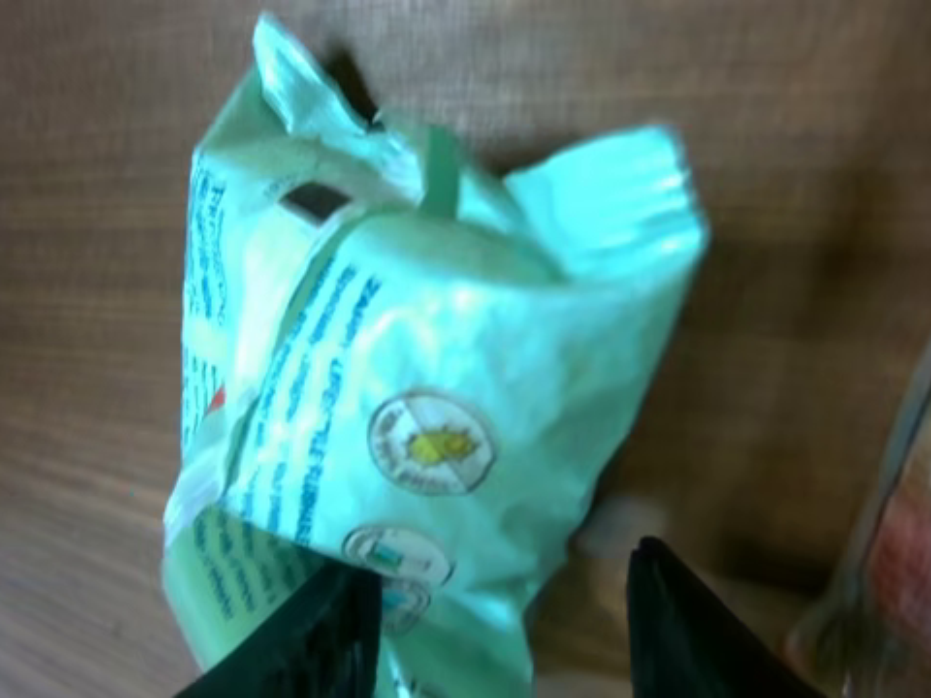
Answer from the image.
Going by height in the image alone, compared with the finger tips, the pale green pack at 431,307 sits higher.
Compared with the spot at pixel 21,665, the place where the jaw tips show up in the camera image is higher.
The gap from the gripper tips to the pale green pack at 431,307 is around 5 centimetres.
